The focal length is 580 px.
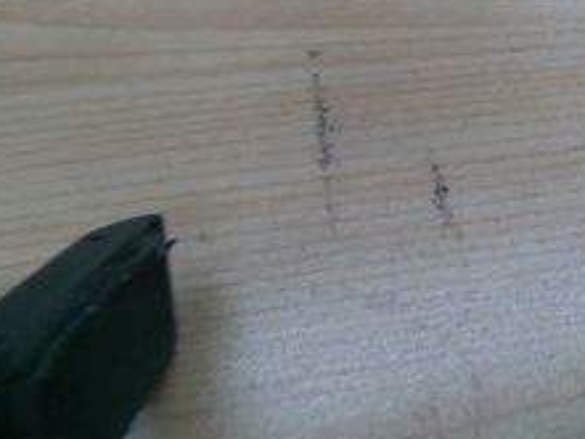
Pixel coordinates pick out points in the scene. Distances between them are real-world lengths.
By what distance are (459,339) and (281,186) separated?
4.4 centimetres

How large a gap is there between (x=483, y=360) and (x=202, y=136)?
0.070m

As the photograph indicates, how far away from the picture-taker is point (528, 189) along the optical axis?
0.105m

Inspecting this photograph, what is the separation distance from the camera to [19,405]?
0.062 metres

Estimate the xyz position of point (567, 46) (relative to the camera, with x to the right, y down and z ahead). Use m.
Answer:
(0.060, -0.038, 0.117)

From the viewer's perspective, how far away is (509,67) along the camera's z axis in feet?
0.384

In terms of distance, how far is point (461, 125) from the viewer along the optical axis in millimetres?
113

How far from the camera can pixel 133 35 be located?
136 mm

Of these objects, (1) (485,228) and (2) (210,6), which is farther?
(2) (210,6)

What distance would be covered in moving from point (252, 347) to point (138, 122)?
55 mm

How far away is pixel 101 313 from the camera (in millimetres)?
73

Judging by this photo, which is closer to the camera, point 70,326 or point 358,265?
point 70,326

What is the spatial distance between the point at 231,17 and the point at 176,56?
0.052 feet

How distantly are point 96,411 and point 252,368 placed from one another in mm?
32

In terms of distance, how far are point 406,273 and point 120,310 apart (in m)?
0.049

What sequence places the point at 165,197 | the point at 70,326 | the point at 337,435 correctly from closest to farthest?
1. the point at 70,326
2. the point at 337,435
3. the point at 165,197

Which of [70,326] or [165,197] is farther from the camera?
[165,197]

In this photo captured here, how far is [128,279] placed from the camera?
7.8 centimetres

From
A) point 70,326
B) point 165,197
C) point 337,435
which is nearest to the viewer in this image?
point 70,326

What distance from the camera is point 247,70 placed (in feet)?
0.416

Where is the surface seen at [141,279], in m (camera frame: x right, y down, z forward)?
(-0.020, 0.008, 0.081)

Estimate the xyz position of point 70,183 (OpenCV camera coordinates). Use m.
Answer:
(-0.044, -0.007, 0.122)

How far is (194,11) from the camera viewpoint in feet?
0.446
